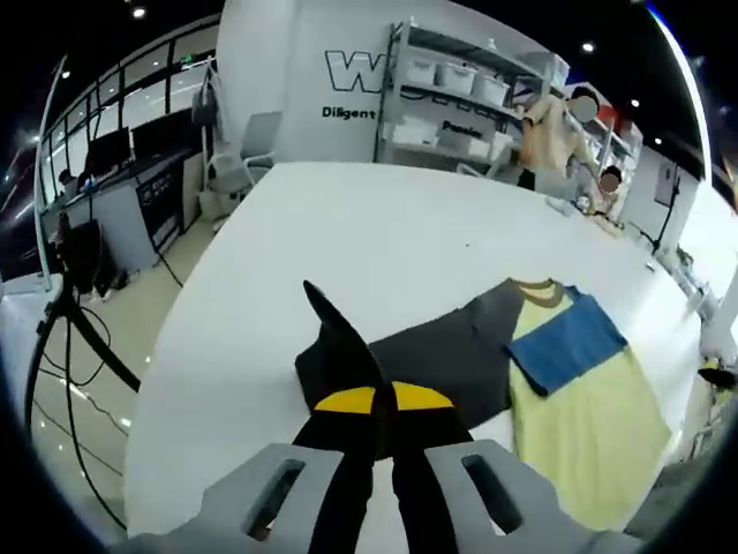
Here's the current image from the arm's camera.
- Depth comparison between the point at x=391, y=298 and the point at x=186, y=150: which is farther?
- the point at x=186, y=150
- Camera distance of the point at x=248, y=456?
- around 0.15m
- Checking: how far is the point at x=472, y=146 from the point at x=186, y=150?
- around 2.60m
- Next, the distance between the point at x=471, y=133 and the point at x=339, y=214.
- around 2.64m
